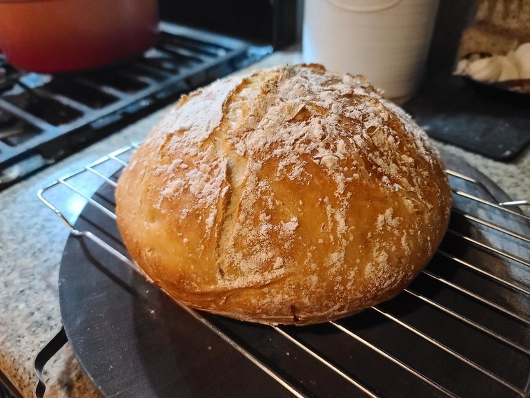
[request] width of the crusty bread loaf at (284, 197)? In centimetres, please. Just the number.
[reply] 18.9
